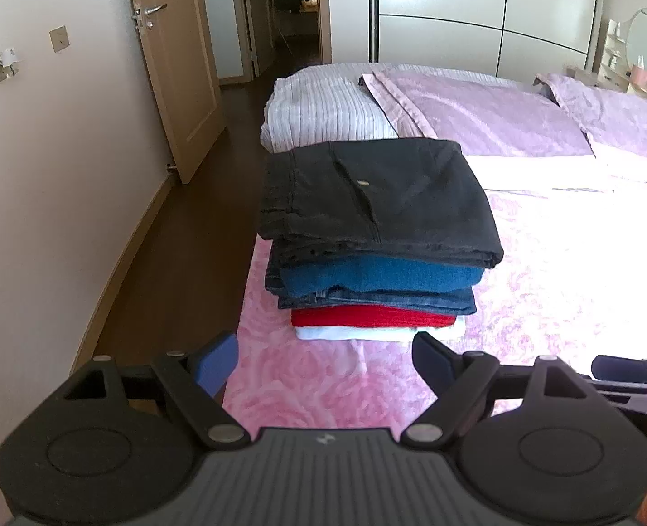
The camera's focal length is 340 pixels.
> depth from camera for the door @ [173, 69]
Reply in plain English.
Estimated at 1399 millimetres.
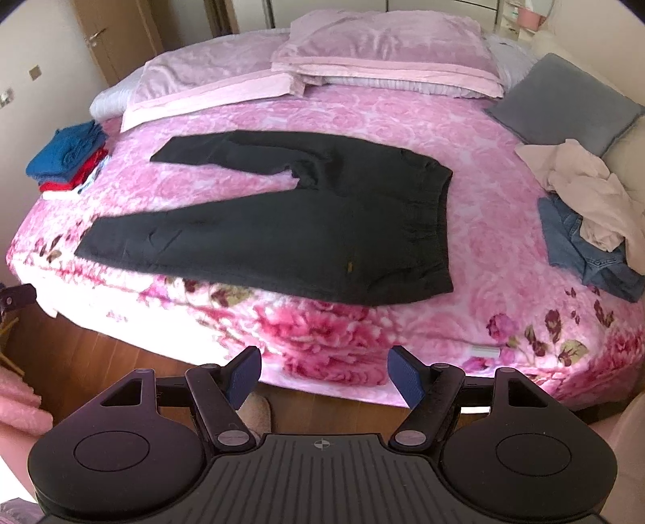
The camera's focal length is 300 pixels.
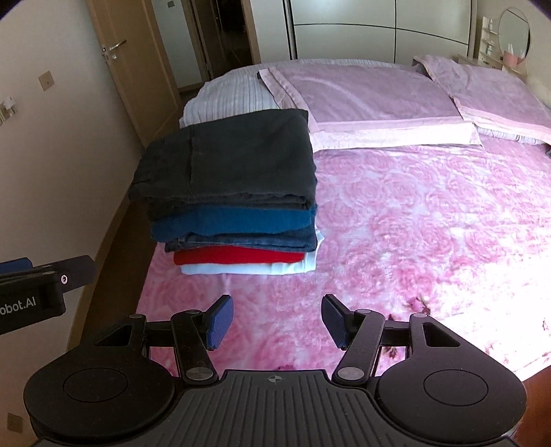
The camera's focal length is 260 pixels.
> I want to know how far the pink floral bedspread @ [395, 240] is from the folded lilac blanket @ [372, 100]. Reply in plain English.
It comes to 444 millimetres.
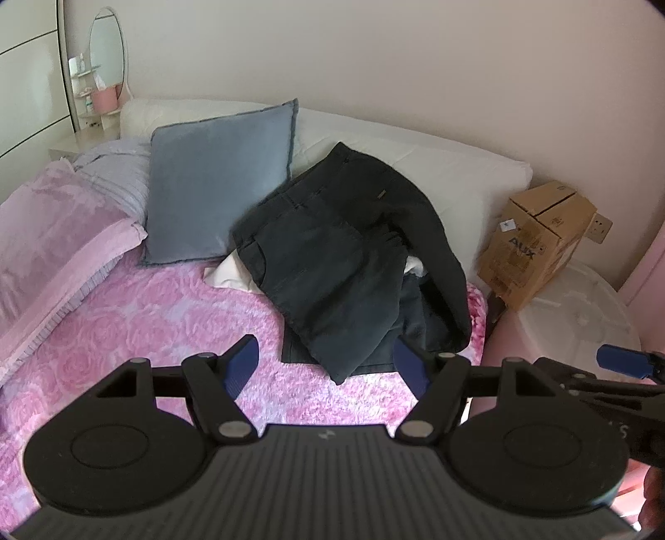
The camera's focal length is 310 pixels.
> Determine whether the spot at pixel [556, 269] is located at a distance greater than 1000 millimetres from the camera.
No.
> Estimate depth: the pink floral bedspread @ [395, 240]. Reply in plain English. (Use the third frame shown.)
Somewhere near 503 millimetres.
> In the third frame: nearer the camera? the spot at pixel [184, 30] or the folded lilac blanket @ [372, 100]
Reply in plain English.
The folded lilac blanket @ [372, 100], I think.
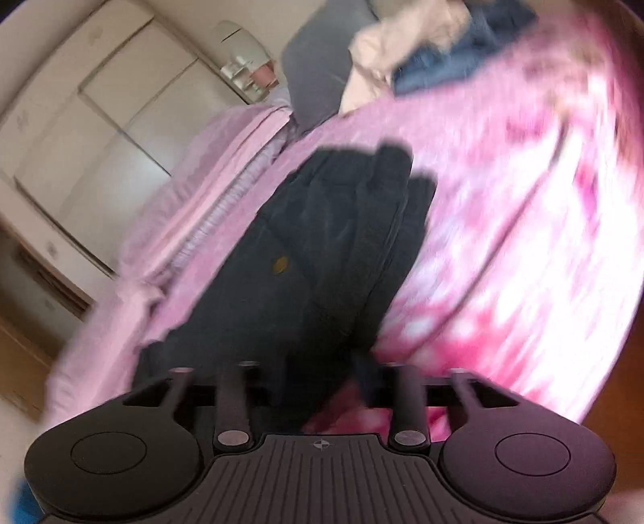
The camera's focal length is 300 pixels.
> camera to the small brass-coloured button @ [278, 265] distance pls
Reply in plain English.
Estimated at 216 millimetres.
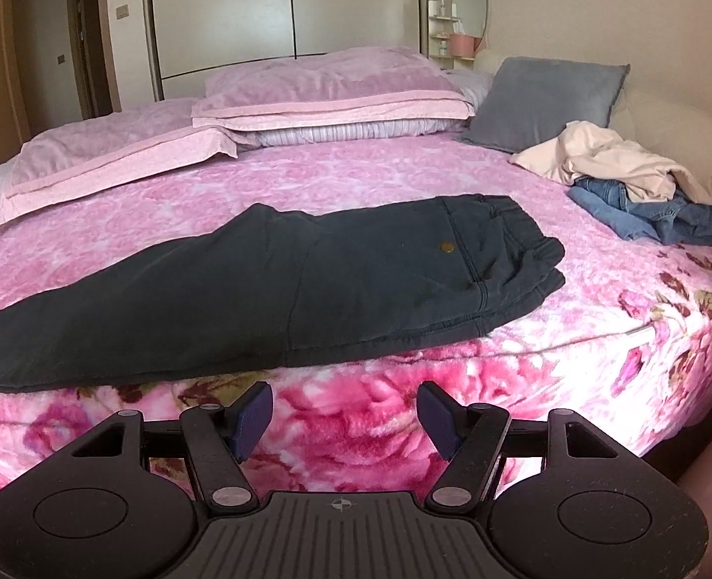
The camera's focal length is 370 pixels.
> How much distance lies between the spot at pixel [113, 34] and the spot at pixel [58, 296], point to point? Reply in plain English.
Just about 2223 millimetres.
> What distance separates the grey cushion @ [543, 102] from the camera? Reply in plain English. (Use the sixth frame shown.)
The camera is 752 millimetres from the grey cushion @ [543, 102].
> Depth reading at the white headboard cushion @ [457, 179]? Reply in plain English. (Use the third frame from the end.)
Maybe 641 millimetres.
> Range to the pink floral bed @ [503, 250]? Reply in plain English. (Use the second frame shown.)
Close to 481 millimetres.
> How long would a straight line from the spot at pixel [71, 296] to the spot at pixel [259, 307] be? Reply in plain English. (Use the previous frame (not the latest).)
About 3670 millimetres.
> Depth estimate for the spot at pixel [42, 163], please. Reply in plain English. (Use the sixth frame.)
It's 681 millimetres away.
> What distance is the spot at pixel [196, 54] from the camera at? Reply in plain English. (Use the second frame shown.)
It's roughly 828 millimetres from the lens.
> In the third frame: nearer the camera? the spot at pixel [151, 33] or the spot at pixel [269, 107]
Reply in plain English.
The nearer one is the spot at pixel [269, 107].
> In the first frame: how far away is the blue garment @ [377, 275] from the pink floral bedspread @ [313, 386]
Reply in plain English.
approx 181 millimetres
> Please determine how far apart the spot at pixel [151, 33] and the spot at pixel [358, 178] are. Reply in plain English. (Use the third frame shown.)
Just about 1957 millimetres.
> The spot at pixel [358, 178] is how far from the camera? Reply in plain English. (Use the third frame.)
640 millimetres or so.
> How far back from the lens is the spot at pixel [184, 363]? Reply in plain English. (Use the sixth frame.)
The depth is 281 millimetres.
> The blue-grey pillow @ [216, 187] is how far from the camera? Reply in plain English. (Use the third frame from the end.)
625 millimetres from the camera.
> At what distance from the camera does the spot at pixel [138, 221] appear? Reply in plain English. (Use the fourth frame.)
It's roughly 623 millimetres from the lens.
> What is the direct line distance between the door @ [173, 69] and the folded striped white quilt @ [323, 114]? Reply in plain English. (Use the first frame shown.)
That's roughly 1170 millimetres.
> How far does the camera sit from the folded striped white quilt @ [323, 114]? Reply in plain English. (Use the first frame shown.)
Roughly 774 millimetres from the viewpoint.
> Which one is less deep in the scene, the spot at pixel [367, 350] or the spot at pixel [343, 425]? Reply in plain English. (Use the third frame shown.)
The spot at pixel [343, 425] sits closer.
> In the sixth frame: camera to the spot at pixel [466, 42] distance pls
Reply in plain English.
It's about 1510 millimetres away.
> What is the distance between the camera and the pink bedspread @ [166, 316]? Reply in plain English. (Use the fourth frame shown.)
Approximately 581 millimetres.
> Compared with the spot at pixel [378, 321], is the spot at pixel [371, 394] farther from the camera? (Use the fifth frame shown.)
No.
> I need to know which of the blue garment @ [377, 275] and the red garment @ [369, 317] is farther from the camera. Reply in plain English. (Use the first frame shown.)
The red garment is further away.
